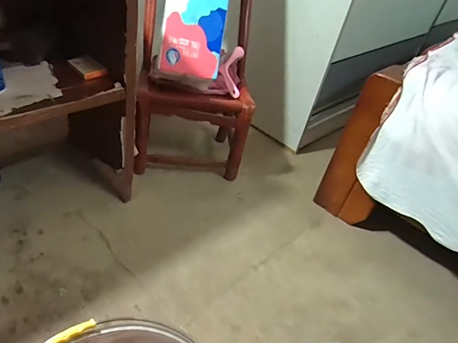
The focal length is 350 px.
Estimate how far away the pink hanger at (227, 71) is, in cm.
111.3
